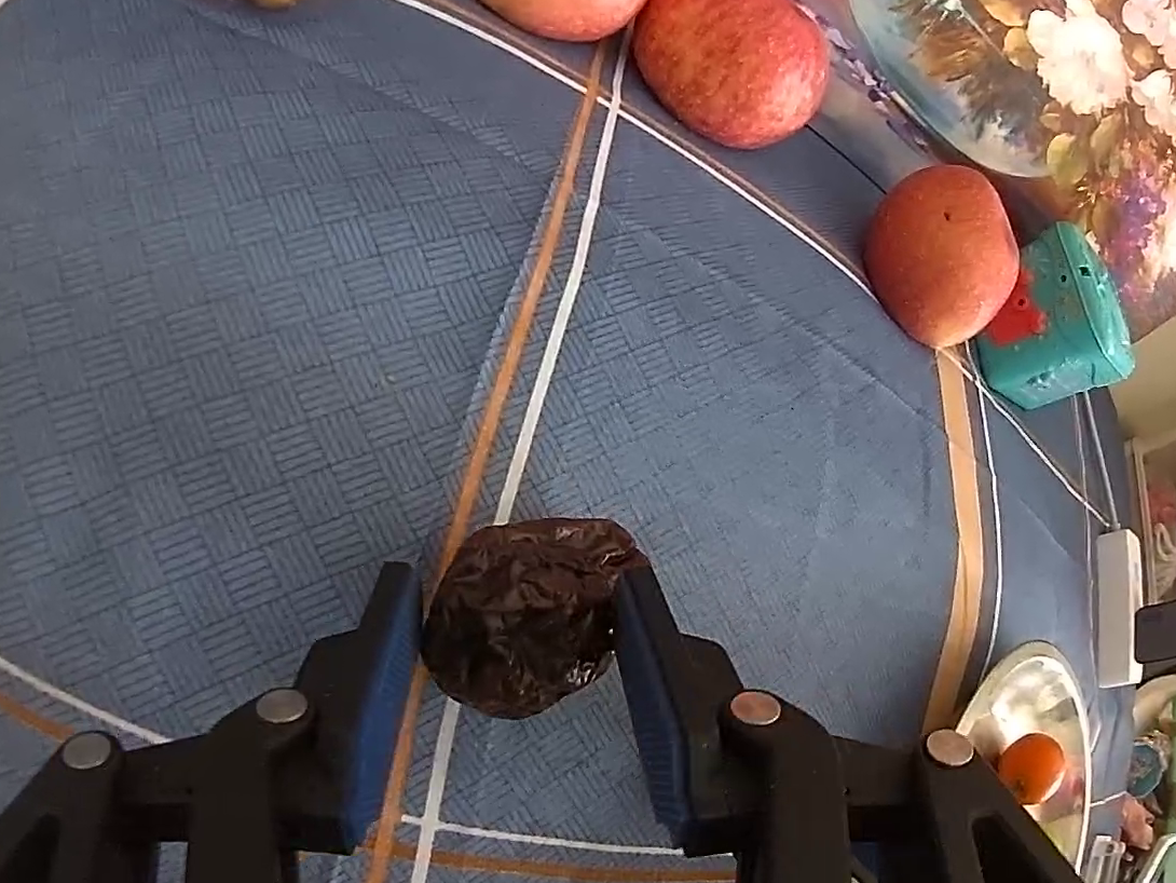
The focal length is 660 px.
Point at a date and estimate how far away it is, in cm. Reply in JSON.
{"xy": [523, 612], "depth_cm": 11.6}
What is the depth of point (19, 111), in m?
0.127
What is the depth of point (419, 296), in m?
0.160
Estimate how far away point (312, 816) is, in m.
0.063
